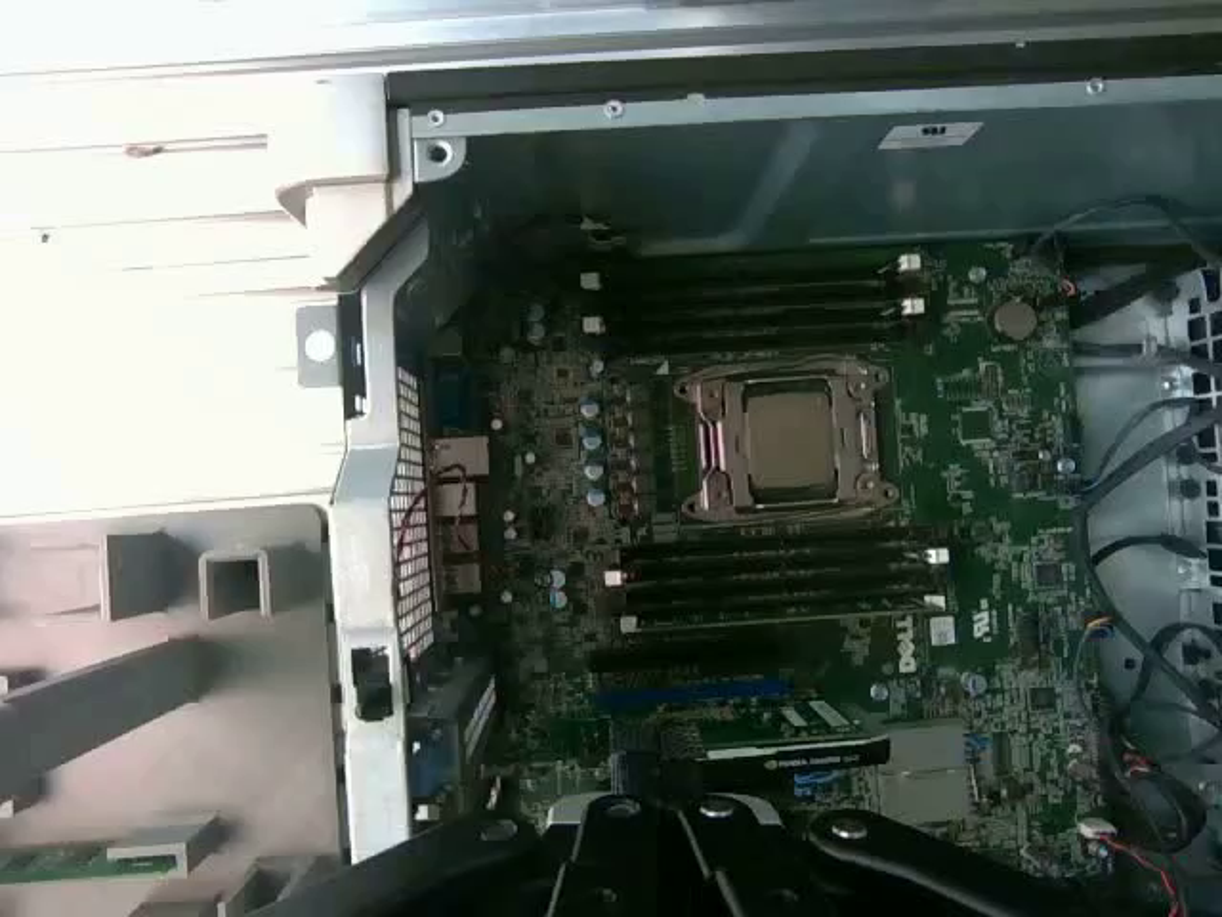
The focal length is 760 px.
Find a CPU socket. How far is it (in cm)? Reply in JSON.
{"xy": [787, 440], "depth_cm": 35.3}
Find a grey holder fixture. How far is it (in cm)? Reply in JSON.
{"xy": [174, 669], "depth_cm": 34.3}
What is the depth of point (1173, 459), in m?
0.36
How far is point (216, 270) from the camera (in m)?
0.38
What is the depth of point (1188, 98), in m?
0.22
